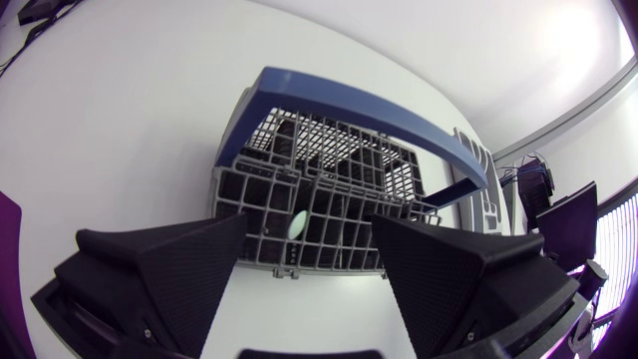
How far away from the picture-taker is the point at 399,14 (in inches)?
19.15

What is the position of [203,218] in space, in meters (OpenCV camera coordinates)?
(-0.121, 0.065, 0.234)

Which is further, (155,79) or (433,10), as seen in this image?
(433,10)

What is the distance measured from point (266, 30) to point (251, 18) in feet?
0.172

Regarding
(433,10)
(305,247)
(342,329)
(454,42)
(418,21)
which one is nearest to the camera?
(305,247)

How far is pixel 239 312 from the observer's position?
0.693ft

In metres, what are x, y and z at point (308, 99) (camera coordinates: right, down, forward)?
(0.000, -0.026, 0.091)

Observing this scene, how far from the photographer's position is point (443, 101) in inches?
27.46

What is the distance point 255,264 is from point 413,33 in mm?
691

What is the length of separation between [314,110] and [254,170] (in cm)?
6.8

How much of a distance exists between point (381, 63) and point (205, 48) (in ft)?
1.521

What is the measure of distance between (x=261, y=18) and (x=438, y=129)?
1.561ft

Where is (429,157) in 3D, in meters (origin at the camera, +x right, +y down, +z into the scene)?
(0.290, -0.014, 0.496)

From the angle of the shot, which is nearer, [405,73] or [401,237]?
[401,237]

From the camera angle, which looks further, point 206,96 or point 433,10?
point 433,10

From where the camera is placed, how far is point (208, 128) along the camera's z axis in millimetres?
285

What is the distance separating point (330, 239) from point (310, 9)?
1.847 ft

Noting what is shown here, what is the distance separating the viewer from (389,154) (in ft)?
0.803

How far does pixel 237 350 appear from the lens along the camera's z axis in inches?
7.37

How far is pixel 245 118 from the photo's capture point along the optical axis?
0.332 feet

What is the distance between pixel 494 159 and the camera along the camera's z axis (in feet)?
2.531

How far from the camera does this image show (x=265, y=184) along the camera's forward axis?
0.146 m

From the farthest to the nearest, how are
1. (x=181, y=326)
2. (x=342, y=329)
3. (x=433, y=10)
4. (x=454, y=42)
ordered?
(x=454, y=42)
(x=433, y=10)
(x=342, y=329)
(x=181, y=326)
